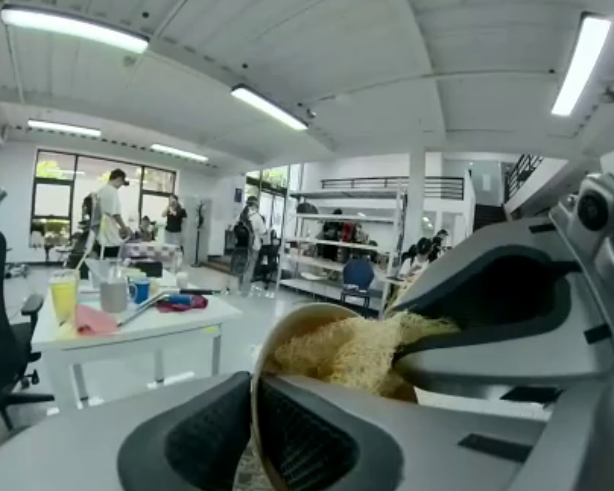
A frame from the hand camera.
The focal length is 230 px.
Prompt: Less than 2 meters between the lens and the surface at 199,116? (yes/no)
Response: no

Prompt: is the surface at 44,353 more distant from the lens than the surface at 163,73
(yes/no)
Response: no

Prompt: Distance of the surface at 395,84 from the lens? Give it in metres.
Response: 2.30

